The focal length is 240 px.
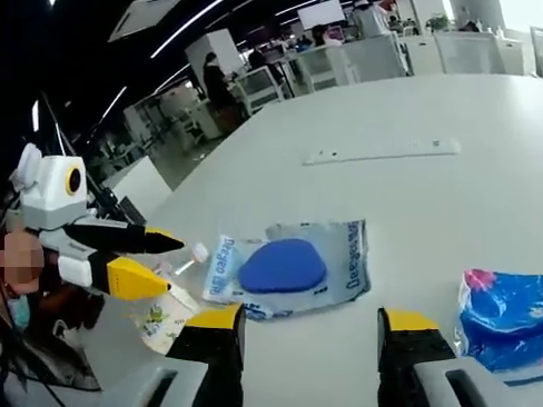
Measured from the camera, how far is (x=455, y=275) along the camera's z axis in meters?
0.172

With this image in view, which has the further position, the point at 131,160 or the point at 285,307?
the point at 131,160

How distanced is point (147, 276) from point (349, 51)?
5.415 feet

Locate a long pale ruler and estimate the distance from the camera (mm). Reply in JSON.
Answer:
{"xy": [386, 151], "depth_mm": 379}

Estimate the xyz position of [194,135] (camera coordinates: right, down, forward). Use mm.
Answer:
(-1605, -1377, 4465)

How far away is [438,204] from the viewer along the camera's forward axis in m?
0.245

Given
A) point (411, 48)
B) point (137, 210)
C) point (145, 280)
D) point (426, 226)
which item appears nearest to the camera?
point (145, 280)

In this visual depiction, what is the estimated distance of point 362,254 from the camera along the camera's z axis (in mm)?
225

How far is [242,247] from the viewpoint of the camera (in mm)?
335

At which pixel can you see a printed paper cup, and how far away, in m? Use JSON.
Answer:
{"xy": [164, 315], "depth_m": 0.236}

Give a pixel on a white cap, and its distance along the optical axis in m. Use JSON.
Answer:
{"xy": [199, 252], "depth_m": 0.327}

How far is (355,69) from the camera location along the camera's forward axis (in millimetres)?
1309

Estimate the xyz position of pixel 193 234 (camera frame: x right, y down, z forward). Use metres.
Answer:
(-0.160, 0.061, 0.455)

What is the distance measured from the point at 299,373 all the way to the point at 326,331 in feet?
0.163

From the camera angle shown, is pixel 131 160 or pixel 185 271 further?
pixel 131 160

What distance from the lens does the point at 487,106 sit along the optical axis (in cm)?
34.9

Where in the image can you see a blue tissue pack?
(517, 315)

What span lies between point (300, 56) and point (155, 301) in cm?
259.4

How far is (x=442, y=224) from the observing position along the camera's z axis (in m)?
0.222

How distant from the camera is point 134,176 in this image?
176.1 cm

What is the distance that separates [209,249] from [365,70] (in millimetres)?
1508
